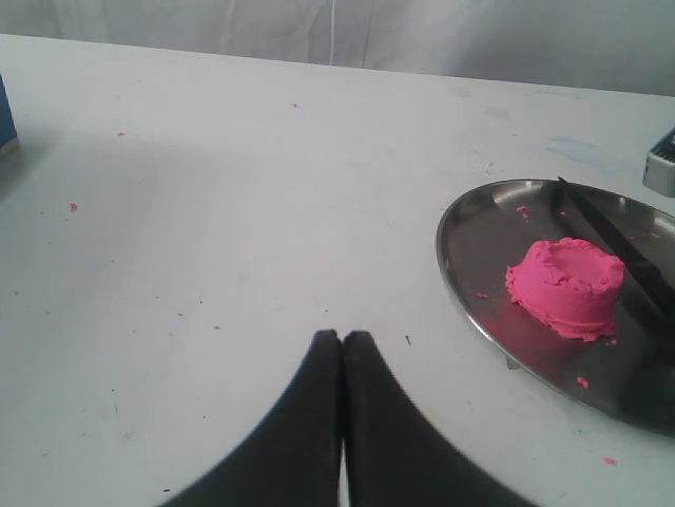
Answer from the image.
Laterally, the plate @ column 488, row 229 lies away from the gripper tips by 124 mm right.
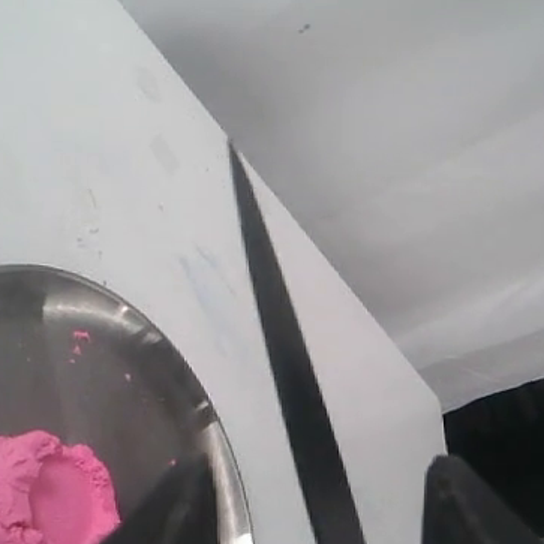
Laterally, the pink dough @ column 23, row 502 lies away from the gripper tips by 112 mm left.
